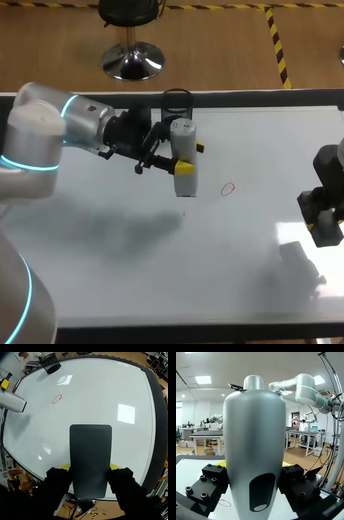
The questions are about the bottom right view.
The image puts the probe at (253,452) at a depth of 63 millimetres.
The spot at pixel (202,367) is at a depth of 1310 millimetres.
From the camera's viewpoint, the closer of the spot at pixel (275,418) and the spot at pixel (203,453) is the spot at pixel (275,418).
Looking at the spot at pixel (317,408) and the spot at pixel (280,421), the camera sits closer to the spot at pixel (280,421).
The vector from the spot at pixel (275,418) to the probe at (253,452) has a length of 31 millimetres.
